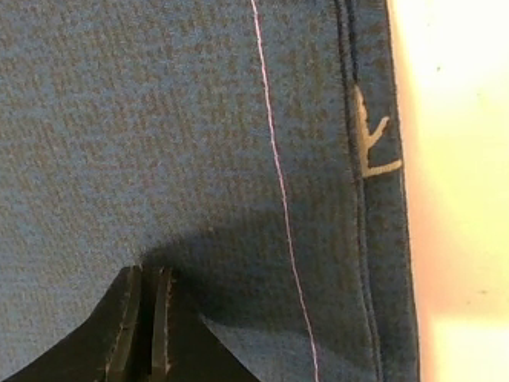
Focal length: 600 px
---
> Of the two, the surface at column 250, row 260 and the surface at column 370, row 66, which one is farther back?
the surface at column 250, row 260
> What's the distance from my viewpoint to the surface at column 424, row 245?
11.9 centimeters
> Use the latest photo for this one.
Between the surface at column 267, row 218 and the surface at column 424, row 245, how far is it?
3.0 centimeters
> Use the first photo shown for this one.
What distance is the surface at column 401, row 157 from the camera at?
11.1 centimeters
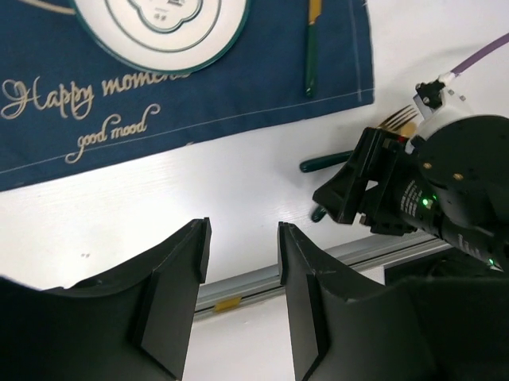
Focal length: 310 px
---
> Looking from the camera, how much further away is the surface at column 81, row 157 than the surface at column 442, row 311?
31.0 centimeters
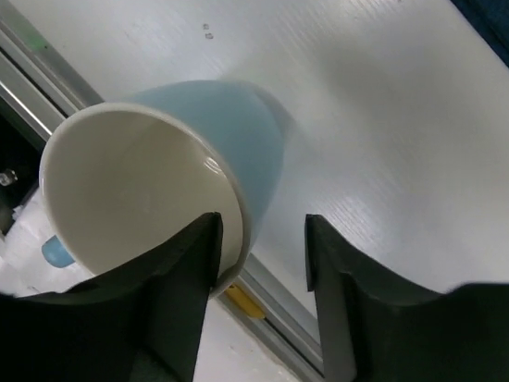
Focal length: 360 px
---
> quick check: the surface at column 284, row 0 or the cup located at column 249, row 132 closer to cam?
the cup located at column 249, row 132
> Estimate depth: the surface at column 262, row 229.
24.1 centimeters
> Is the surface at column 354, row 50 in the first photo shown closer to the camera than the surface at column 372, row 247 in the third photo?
yes
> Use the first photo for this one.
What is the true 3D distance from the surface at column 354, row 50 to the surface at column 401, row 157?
2.1 centimeters
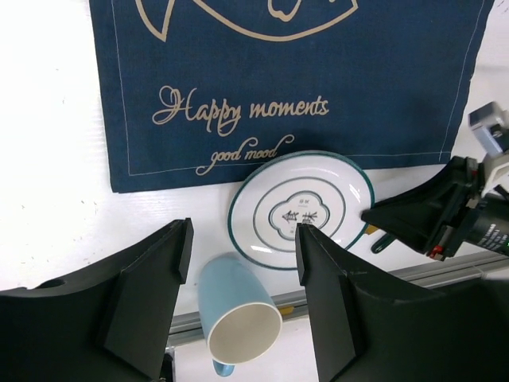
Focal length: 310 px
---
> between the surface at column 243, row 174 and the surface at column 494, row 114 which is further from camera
the surface at column 243, row 174
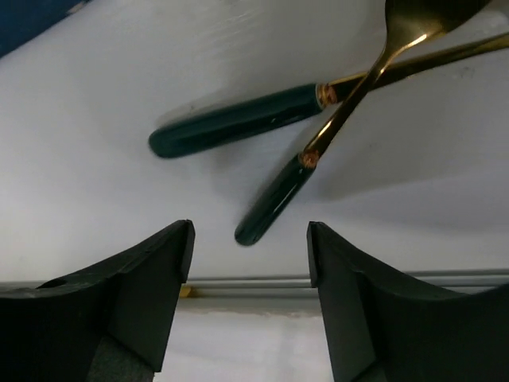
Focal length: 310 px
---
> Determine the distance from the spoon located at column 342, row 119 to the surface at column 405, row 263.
11.0 centimeters
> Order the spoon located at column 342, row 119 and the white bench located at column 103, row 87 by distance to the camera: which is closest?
the spoon
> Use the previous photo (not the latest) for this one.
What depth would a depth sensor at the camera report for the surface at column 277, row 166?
33.8 centimeters
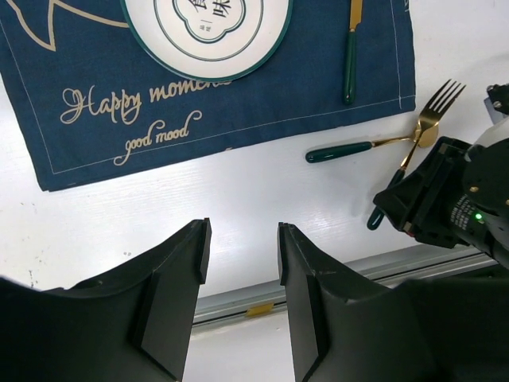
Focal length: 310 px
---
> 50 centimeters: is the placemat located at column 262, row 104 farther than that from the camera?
no
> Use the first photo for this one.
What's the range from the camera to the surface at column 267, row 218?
12.5 centimeters
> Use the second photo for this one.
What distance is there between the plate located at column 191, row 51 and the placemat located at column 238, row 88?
6.4 centimeters
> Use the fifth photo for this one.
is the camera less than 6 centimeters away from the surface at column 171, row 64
no
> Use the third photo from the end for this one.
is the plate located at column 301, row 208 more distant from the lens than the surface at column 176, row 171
yes
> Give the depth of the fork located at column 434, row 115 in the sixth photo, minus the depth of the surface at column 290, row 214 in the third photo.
16.9 centimeters
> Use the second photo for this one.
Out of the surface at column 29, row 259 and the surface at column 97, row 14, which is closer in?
the surface at column 97, row 14
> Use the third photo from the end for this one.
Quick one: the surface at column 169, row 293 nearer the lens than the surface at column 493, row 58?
yes
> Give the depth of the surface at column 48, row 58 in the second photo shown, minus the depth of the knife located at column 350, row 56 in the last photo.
-5.4 centimeters
